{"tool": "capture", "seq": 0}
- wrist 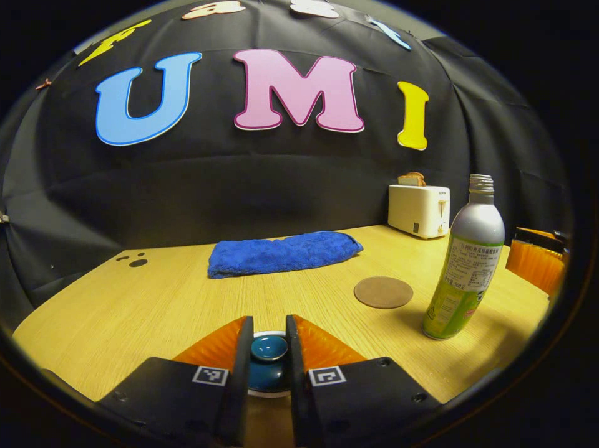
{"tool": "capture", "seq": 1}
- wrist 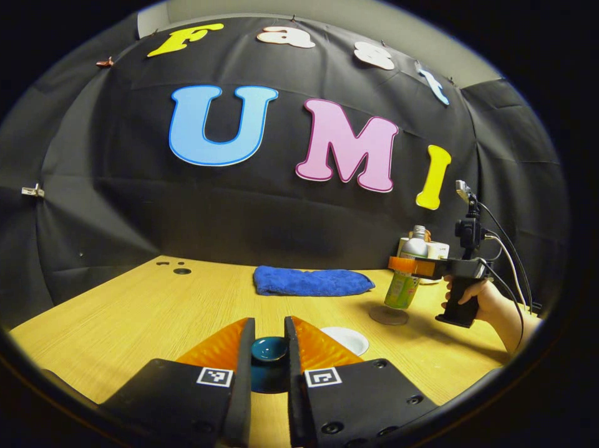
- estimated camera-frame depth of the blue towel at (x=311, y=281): 52.0 cm
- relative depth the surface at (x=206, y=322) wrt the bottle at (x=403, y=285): -6.8 cm
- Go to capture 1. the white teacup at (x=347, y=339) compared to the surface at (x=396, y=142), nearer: the white teacup at (x=347, y=339)
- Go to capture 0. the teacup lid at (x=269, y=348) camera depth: 9.8 cm
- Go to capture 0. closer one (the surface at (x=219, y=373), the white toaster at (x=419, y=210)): the surface at (x=219, y=373)
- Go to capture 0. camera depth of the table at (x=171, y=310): 23.0 cm
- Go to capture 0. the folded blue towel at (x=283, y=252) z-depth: 42.7 cm
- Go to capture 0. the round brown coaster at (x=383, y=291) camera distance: 28.7 cm
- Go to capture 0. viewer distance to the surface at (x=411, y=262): 39.4 cm
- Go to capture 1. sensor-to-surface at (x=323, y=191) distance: 63.3 cm
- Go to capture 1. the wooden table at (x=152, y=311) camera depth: 25.2 cm
